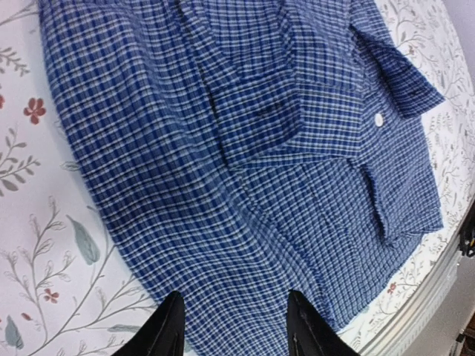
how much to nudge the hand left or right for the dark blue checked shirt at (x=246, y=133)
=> right: 0.7 cm
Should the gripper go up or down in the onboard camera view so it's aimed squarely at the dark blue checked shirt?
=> up
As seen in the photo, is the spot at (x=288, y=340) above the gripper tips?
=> no
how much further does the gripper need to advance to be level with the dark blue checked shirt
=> approx. 9.5 cm
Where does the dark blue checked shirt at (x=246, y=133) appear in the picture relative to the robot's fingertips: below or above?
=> above
